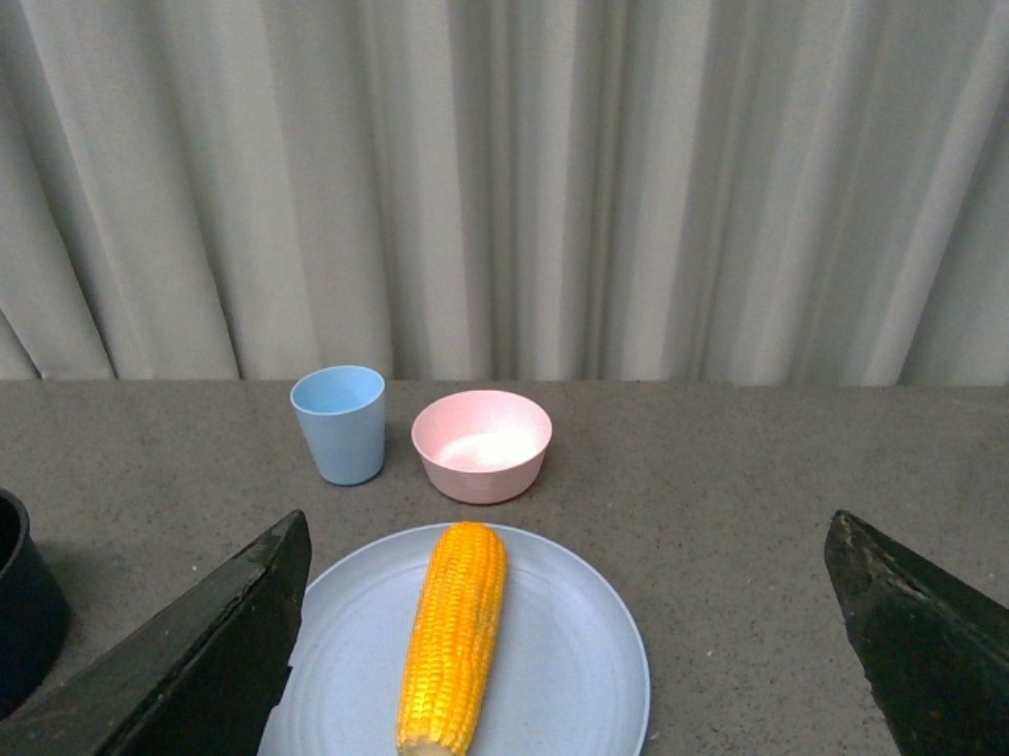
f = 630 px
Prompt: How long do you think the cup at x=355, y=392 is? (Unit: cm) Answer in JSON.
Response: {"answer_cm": 10.4}

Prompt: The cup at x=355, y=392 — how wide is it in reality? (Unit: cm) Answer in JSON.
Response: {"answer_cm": 6.6}

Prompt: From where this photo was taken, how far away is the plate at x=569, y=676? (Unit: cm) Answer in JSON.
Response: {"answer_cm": 37.8}

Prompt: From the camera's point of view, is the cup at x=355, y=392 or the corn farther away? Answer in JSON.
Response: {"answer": "cup"}

